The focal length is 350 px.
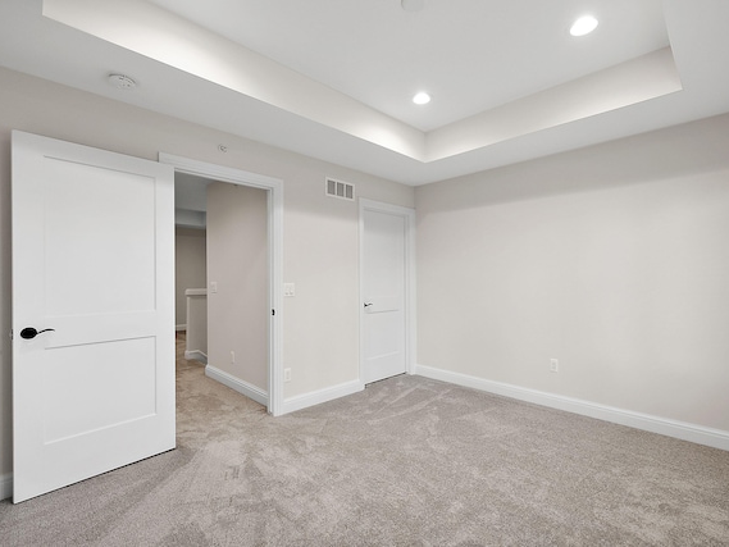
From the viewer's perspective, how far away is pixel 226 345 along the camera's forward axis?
14.2 ft

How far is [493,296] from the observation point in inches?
154

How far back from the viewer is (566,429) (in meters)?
2.94

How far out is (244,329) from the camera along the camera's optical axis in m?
4.00

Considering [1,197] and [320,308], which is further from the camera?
[320,308]

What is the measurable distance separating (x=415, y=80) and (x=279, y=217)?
65.0 inches

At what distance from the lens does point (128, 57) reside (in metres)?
1.98

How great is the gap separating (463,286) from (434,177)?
1.37m

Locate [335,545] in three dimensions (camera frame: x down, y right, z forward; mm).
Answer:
(1300, -139, 1695)

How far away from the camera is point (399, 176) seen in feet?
13.9

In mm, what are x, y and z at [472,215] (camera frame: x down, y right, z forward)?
(-674, 1265, 4111)

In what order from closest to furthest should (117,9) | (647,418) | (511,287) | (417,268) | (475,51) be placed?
(117,9), (475,51), (647,418), (511,287), (417,268)

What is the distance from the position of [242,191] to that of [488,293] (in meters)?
3.01

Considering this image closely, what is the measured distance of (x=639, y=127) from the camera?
9.24 ft

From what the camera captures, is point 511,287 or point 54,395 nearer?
point 54,395

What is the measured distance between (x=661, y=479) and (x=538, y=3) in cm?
298

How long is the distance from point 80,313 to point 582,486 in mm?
3283

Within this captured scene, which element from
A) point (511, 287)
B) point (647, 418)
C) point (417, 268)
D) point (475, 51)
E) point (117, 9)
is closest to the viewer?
point (117, 9)

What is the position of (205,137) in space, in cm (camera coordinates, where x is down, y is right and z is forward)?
(-109, -127, 288)

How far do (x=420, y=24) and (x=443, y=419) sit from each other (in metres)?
3.05

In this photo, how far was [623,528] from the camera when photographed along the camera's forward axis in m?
1.77

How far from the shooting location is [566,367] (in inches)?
133

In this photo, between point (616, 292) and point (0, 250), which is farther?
point (616, 292)
